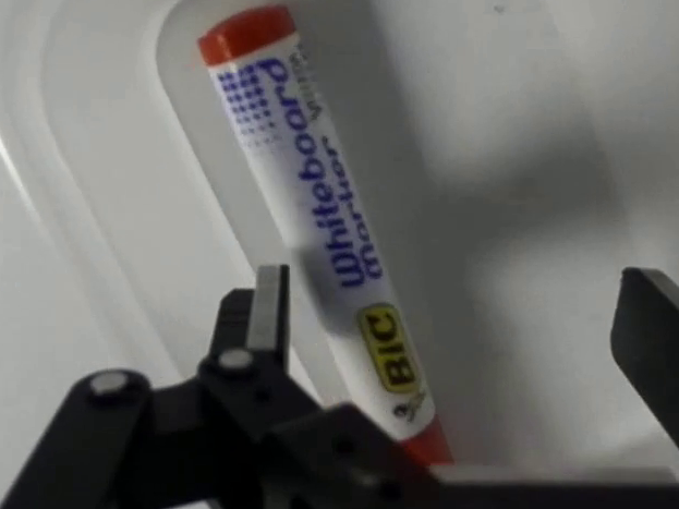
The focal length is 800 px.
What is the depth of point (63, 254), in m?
0.185
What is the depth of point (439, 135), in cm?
17.7
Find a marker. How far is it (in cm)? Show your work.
Pixel: (252, 45)
Edge pixels: (296, 256), (371, 227)
Size in pixels = √((371 − 296)² + (256 − 227)²) = 80 px
Actual size ≈ 1.7 cm
Distance from the camera = focal length × actual size ÷ size in pixels = 800 × 1.7 ÷ 80 = 17.0 cm
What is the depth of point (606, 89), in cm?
17.4
